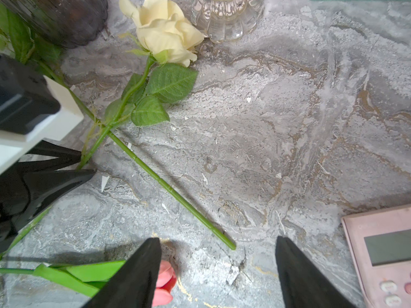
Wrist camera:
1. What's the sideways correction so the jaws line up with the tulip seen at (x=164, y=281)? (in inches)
Maybe 2.0in left.
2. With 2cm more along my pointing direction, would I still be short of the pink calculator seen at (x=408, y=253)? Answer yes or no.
yes
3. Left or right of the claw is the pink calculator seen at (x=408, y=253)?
Pretty sure it's right.
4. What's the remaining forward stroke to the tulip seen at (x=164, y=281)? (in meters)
The tulip seen at (x=164, y=281) is 0.034m ahead.
